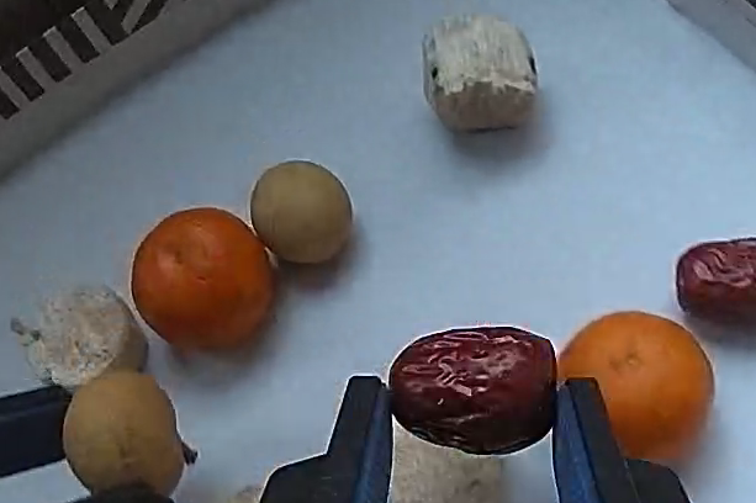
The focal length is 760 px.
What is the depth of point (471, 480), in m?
0.141
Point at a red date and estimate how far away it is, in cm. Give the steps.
Location: (475, 388)
Endpoints: (391, 390), (554, 390)
Size in pixels = 554 - 391 = 163 px
Physical size ≈ 2.6 cm
Distance = focal length * physical size / size in pixels = 760 * 2.6 / 163 = 12.1 cm
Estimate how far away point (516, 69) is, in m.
0.180
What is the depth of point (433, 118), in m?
0.204
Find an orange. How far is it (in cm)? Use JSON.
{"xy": [653, 371], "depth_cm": 13.4}
